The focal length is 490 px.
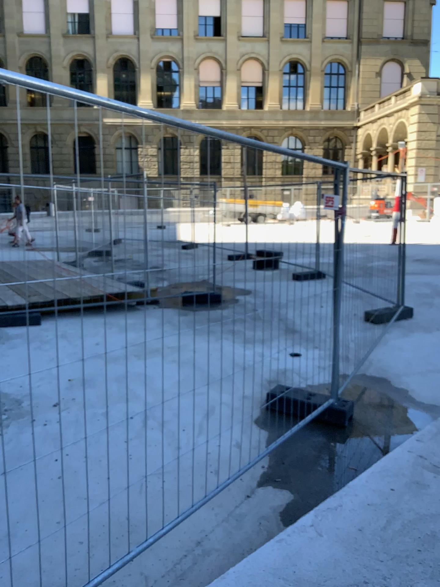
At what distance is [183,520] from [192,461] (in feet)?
2.20

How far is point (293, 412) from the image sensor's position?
394 cm

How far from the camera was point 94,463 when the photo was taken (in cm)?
321

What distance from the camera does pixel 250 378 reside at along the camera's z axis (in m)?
4.80

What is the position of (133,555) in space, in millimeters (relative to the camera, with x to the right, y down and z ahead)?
(-420, 1256, 2359)

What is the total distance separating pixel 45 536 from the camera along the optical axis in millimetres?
2512

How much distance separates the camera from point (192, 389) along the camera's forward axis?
14.8 ft

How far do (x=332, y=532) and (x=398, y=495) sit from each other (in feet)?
1.79

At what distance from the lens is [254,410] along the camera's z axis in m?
4.05

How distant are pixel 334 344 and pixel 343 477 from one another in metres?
0.94

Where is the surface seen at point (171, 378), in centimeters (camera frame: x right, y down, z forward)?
(-48, 84, 481)

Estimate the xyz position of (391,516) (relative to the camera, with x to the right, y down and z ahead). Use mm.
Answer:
(848, 1112, 2451)

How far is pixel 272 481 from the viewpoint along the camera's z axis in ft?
10.00

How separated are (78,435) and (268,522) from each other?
5.35ft

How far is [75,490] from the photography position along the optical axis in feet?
9.50

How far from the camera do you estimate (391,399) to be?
4.29m
